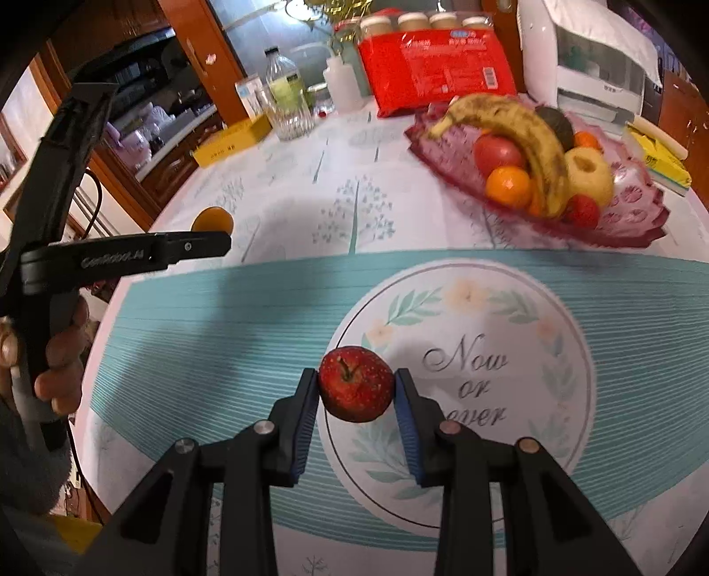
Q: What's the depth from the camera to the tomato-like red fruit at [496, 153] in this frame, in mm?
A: It's roughly 193 millimetres from the lens.
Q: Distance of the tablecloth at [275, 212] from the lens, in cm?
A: That's 31.3 centimetres.
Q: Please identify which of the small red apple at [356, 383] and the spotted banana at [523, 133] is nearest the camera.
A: Closer: the small red apple
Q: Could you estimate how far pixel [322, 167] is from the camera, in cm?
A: Estimated at 34.4 centimetres.
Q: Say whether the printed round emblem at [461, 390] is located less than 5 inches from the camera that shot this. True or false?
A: false
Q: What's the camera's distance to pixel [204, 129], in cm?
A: Maybe 126.3 centimetres.
